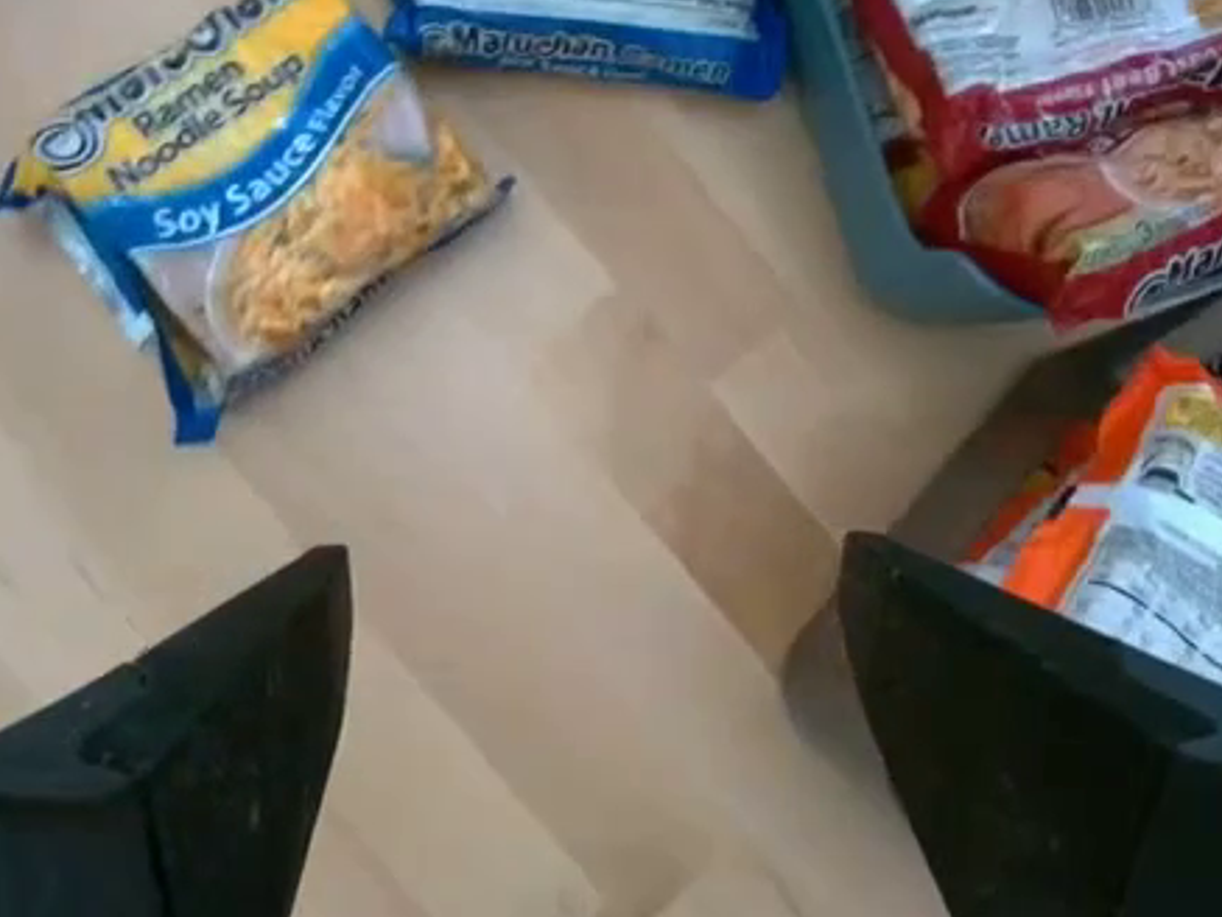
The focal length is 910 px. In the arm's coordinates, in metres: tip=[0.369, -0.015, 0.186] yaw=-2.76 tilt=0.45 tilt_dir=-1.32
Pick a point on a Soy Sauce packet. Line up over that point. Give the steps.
Soy Sauce packet: at (241, 205)
Spot straight below the gripper: (498, 549)
Offset right in the image ~ -0.080 m
Offset up in the image ~ 0.103 m
Image right, in the arm's axes = (cos(yaw), sin(yaw)) = (cos(-2.76), sin(-2.76)) = (-0.928, -0.372)
Image up, in the arm's axes = (-sin(yaw), cos(yaw)) = (0.372, -0.928)
Move = offset right * image right + offset up * image up = -0.080 * (-0.928, -0.372) + 0.103 * (0.372, -0.928) = (0.113, -0.066) m
Target = tip + move = (0.369, -0.015) + (0.113, -0.066) = (0.482, -0.081) m
Distance to move = sqrt(0.113**2 + (-0.066)**2) = 0.131 m
Lined up already (within 0.02 m)? 0.131 >= 0.02, so no
